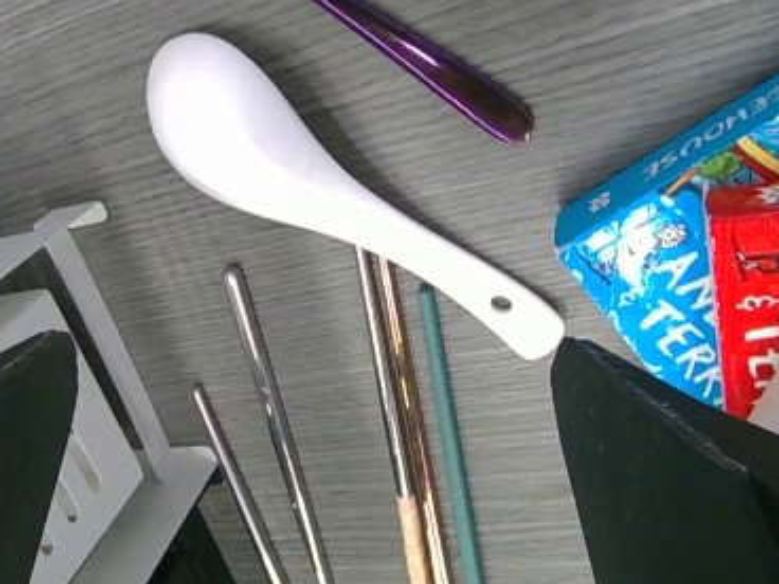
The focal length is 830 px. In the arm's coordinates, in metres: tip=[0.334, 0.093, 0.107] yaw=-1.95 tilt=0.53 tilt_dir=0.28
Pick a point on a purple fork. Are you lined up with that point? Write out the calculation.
Purple fork: at (460, 83)
Spot straight below the gripper: (427, 175)
Error right in the image: about 0.007 m
Error up in the image: about 0.028 m
Image right, in the arm's axes = (cos(yaw), sin(yaw)) = (cos(-1.95), sin(-1.95)) = (-0.370, -0.929)
Image up, in the arm's axes = (-sin(yaw), cos(yaw)) = (0.929, -0.370)
Move = error right * image right + error up * image up = 0.007 * (-0.370, -0.929) + 0.028 * (0.929, -0.370) = (0.023, -0.017) m
New position = tip + move = (0.334, 0.093) + (0.023, -0.017) = (0.357, 0.076) m
Length of the move = sqrt(0.023^2 + (-0.017)^2) = 0.029 m
Lined up (within 0.02 m)? 0.029 >= 0.02, so no
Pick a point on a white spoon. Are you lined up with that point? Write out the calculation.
White spoon: at (225, 125)
Spot straight below the gripper: (427, 175)
Error right in the image: about -0.051 m
Error up in the image: about 0.014 m
Image right, in the arm's axes = (cos(yaw), sin(yaw)) = (cos(-1.95), sin(-1.95)) = (-0.370, -0.929)
Image up, in the arm's axes = (-sin(yaw), cos(yaw)) = (0.929, -0.370)
Move = error right * image right + error up * image up = -0.051 * (-0.370, -0.929) + 0.014 * (0.929, -0.370) = (0.032, 0.042) m
New position = tip + move = (0.334, 0.093) + (0.032, 0.042) = (0.366, 0.135) m
Length of the move = sqrt(0.032^2 + 0.042^2) = 0.053 m
Lined up (within 0.02 m)? 0.053 >= 0.02, so no
